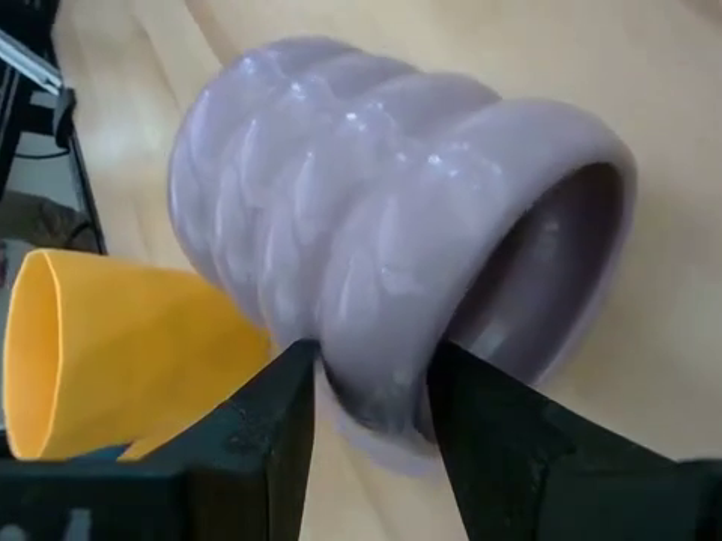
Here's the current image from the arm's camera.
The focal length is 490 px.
What is the direct line distance between the surface at (543, 379) and the surface at (507, 487)?
1. 0.032 m
2. 0.149 m
3. 0.069 m
4. 0.322 m
-> 3
Of the two, the surface at (122, 323) and the surface at (653, 420), which one is farther back?
1. the surface at (653, 420)
2. the surface at (122, 323)
-> 2
Quick check: how far is the surface at (468, 439) from the surface at (122, 323)?
1. 0.300 m
2. 0.150 m
3. 1.199 m
4. 0.600 m
-> 2
How distant is the surface at (424, 214) from the surface at (494, 227)?
-> 0.012 m
depth from camera for the surface at (507, 487)
1. 0.071 m
2. 0.135 m
-> 1
How far into the scene is the surface at (468, 439), counting from the camera?
1. 0.054 m
2. 0.084 m
-> 2
Give the depth of the surface at (424, 214) relative to the camera.
1. 0.085 m
2. 0.179 m
-> 1
